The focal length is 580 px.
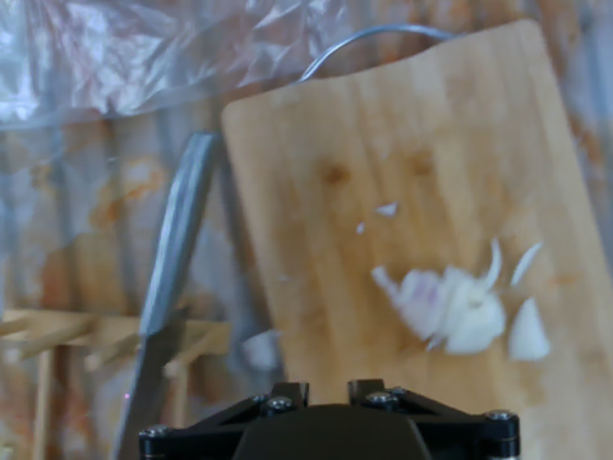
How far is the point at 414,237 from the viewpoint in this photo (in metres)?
0.406

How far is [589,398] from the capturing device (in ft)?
1.305

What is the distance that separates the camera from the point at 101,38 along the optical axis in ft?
1.407

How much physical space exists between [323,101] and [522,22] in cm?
15.4

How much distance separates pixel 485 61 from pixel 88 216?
310 millimetres

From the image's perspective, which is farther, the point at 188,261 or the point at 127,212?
the point at 127,212

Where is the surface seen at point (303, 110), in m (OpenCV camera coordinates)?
(-0.002, -0.085, 0.414)

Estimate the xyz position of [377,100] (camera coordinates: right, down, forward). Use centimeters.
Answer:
(5.1, -9.3, 41.1)

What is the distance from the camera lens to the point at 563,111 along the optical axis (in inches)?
15.96

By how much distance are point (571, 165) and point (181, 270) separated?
277 mm

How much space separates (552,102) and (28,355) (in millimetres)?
379

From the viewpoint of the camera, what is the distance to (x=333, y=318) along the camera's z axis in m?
0.407

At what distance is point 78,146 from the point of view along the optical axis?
17.25 inches

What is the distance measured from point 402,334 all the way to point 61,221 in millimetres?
263

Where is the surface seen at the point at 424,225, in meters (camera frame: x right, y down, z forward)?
(0.084, -0.003, 0.406)

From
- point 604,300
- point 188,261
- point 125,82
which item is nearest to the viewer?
point 188,261

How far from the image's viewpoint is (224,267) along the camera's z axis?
16.93 inches

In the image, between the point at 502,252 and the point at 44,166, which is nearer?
the point at 502,252

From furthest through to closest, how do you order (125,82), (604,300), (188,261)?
(125,82)
(604,300)
(188,261)

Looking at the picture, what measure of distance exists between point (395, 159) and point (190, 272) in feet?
0.562

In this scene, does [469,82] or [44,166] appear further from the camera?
[44,166]

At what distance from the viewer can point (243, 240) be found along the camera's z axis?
1.410ft

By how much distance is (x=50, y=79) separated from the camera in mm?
436
